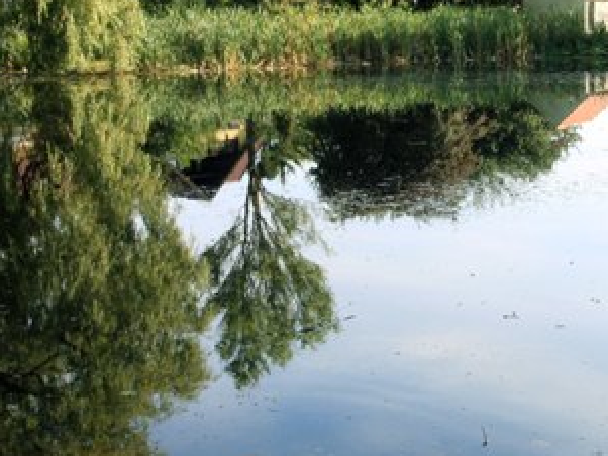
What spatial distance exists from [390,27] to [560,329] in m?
33.0

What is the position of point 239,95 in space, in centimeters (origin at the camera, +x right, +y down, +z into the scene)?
(-165, -348, 2820)

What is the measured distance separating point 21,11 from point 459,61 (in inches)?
787

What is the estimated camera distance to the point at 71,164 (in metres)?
15.7

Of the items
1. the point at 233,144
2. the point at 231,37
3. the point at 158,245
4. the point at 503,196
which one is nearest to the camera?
the point at 158,245

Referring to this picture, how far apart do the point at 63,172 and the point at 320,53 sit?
950 inches

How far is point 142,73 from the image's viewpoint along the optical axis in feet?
116

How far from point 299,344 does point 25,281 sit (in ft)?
9.65

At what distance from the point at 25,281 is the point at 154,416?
3478 millimetres

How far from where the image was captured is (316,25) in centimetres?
3802

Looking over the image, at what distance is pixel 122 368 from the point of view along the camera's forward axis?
705cm

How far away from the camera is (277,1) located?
4810cm

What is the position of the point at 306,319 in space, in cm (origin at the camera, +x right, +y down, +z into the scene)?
(3, 68, 802)

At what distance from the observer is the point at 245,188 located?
546 inches

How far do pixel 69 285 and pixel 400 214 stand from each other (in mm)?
4012

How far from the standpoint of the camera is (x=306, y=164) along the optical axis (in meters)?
15.6

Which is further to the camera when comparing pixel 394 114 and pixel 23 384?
pixel 394 114

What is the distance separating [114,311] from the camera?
832 cm

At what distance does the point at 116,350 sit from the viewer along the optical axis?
7431mm

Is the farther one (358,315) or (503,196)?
(503,196)

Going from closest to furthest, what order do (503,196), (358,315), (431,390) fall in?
1. (431,390)
2. (358,315)
3. (503,196)

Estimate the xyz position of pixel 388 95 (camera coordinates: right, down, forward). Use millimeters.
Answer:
(2178, -3406, 27141)
